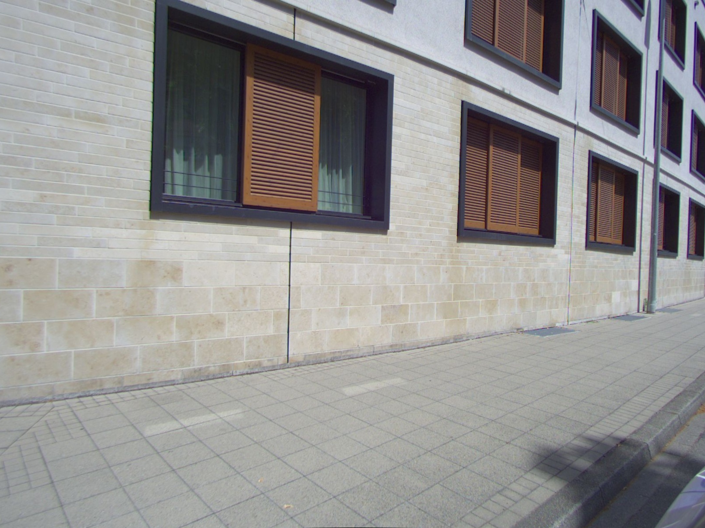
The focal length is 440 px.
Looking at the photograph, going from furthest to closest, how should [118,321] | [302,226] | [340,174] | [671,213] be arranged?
[671,213]
[340,174]
[302,226]
[118,321]

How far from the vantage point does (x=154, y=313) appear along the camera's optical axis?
14.4ft

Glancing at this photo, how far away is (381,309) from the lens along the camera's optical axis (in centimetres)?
601

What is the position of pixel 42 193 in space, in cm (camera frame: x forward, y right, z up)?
(386, -272, 60)

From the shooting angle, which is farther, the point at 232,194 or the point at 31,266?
the point at 232,194

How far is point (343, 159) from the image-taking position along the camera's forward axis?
20.6 feet

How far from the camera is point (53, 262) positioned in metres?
3.93

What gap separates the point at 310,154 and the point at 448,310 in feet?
10.3

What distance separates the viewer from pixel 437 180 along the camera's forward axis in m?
6.52

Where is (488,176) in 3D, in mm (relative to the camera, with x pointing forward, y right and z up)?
(7565, 2373, 1463)

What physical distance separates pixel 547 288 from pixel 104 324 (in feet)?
24.8

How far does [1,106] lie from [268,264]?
272 cm

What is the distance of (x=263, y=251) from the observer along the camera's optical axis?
504 centimetres

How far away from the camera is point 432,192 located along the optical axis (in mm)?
6486

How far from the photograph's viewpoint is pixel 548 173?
342 inches

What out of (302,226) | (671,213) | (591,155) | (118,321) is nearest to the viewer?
(118,321)

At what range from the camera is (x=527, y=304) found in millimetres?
8087

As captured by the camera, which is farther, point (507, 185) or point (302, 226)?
point (507, 185)

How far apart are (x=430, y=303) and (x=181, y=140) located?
4.00 metres

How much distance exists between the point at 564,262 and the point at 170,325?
7.63 meters

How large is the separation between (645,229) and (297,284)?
35.8 ft

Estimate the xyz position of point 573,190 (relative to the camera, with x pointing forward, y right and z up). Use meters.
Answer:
(9.18, 4.68, 1.50)

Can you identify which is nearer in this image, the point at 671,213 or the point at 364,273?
the point at 364,273
